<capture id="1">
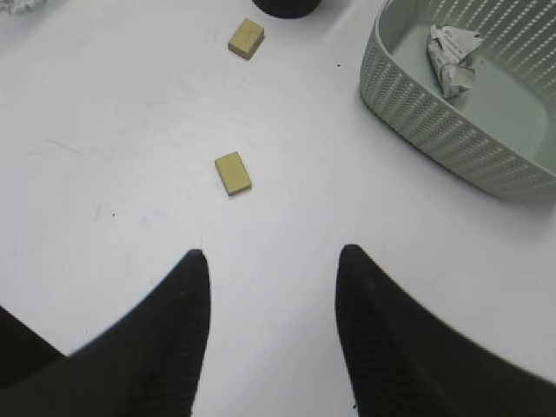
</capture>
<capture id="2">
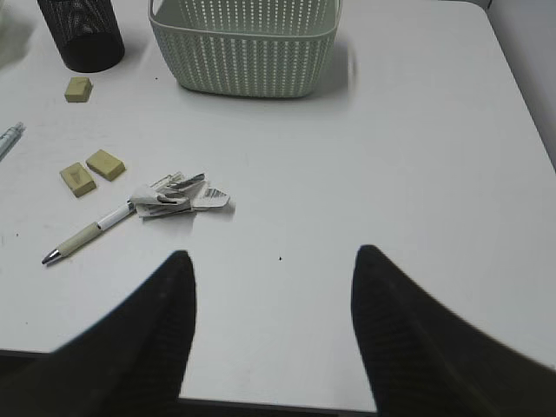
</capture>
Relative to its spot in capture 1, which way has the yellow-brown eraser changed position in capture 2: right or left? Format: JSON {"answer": "left"}
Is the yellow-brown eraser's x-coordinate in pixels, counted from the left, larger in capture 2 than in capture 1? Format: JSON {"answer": "no"}
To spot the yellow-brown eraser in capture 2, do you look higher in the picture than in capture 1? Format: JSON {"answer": "no"}
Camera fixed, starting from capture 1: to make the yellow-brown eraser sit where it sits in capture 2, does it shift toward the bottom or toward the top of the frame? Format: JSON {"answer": "toward the bottom"}
